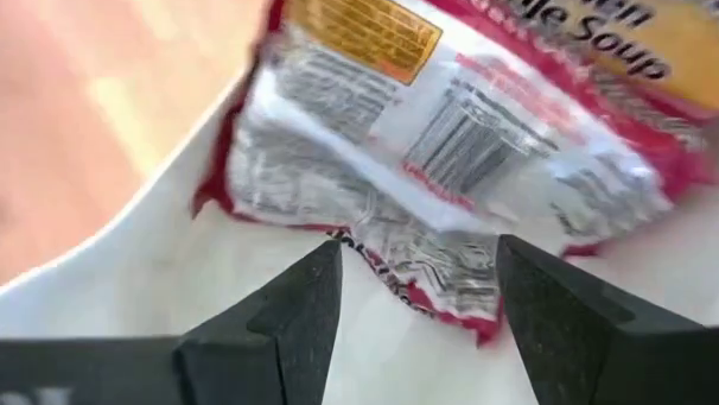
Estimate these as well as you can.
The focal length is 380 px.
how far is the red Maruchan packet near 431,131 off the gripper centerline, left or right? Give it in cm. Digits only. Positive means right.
0.2
